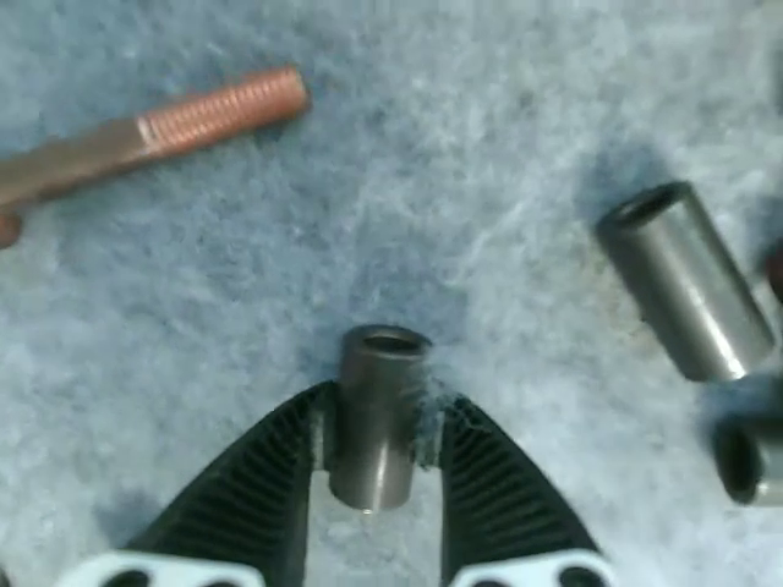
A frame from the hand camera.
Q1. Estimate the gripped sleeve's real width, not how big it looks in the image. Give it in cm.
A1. 1.7 cm

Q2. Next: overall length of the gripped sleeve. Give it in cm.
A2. 3.7 cm

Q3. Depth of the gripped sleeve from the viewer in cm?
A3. 10.0 cm

